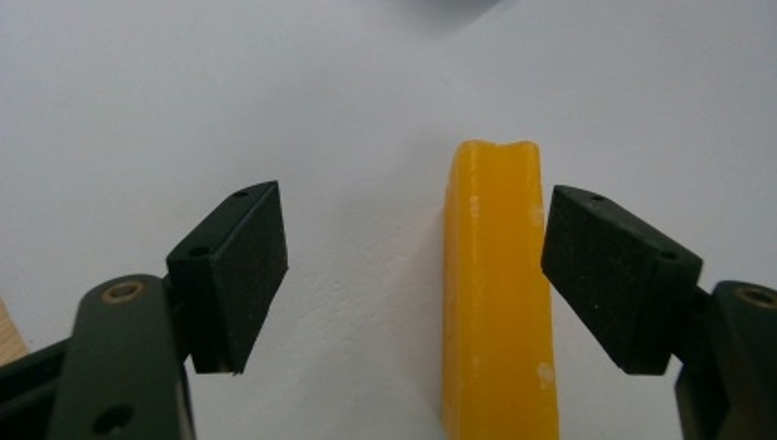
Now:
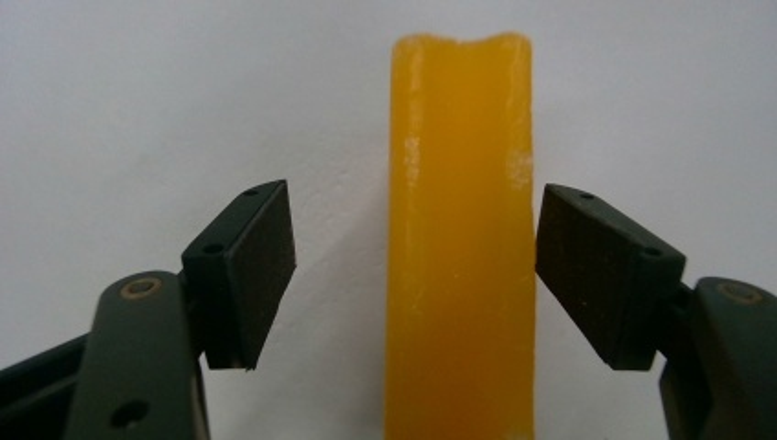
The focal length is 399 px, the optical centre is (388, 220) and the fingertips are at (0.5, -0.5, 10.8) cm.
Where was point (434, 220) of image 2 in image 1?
[487, 245]
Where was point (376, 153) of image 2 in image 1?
[423, 215]
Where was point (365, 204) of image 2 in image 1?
[415, 251]
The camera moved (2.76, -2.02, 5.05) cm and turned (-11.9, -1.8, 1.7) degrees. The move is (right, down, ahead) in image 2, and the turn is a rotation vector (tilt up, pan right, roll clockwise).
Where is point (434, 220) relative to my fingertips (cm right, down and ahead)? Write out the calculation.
In image 1: (487, 245)
Lens distortion: small
With the camera's turn undone = (487, 245) rotated by (11.9, 1.8, -1.7) degrees = (501, 158)
Parallax in x = 501 − 434 = 67 px
Pixels from centre = 501 − 388 = 113 px
Depth = (focal length × move right − pixels from centre × move ahead) / parallax = (399 × 2.76 − 113 × 5.05) / 67 = (1101.24 − 570.65) / 67 = 530.59 / 67 = 7.9 cm
Right of the camera = (x − centre x) × depth / focal length = (434 − 388) × 7.9 / 399 = 0.9 cm
Down from the camera = (y − centre y) × depth / focal length = (220 − 220) × 7.9 / 399 = 0.0 cm
From the fingertips = (right, down, depth) − fingertips = (0.9, 0.0, 7.9) − (0.5, -0.5, 10.8) = (0.4, 0.5, -2.9) cm
Between the fingers? maybe
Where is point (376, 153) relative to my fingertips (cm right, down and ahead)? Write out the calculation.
In image 1: (423, 215)
Lens distortion: small
With the camera's turn undone = (423, 215) rotated by (11.9, 1.8, -1.7) degrees = (435, 129)
Parallax in x = 435 − 376 = 59 px
Pixels from centre = 435 − 388 = 47 px
Depth = (focal length × move right − pixels from centre × move ahead) / parallax = (399 × 2.76 − 47 × 5.05) / 59 = (1101.24 − 237.35) / 59 = 863.89 / 59 = 14.6 cm
Right of the camera = (x − centre x) × depth / focal length = (376 − 388) × 14.6 / 399 = -0.4 cm
Down from the camera = (y − centre y) × depth / focal length = (153 − 220) × 14.6 / 399 = -2.5 cm
From the fingertips = (right, down, depth) − fingertips = (-0.4, -2.5, 14.6) − (0.5, -0.5, 10.8) = (-0.9, -2.0, 3.8) cm
Between the fingers? no
